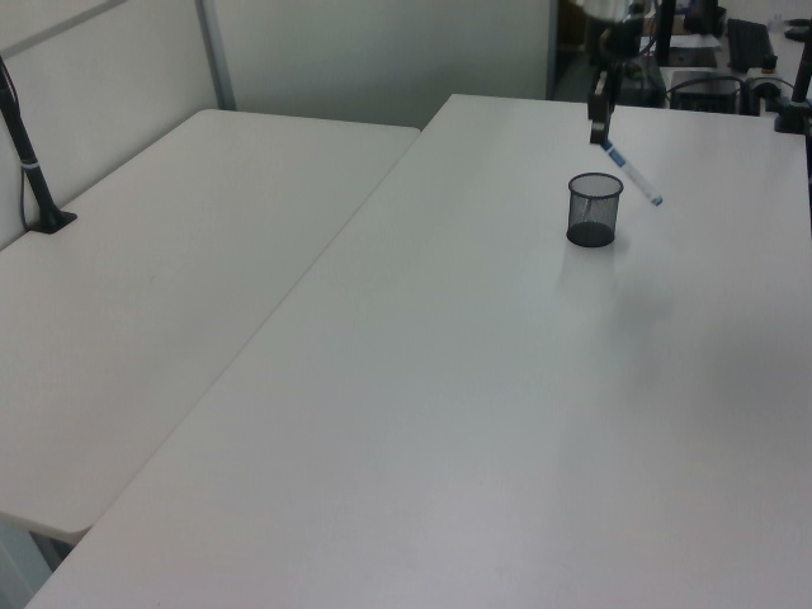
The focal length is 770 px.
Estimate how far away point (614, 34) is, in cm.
101.0
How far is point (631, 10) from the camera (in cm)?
98.6
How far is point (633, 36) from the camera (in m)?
1.016
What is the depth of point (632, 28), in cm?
100.8
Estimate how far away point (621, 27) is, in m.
1.011
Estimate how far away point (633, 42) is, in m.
1.021
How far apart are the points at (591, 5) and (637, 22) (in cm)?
7.3
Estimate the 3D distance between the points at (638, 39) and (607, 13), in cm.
6.7
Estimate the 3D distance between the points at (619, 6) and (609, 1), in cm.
1.4
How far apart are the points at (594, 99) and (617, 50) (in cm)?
6.8
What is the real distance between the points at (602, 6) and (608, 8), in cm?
0.9
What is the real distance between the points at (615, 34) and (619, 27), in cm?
1.2
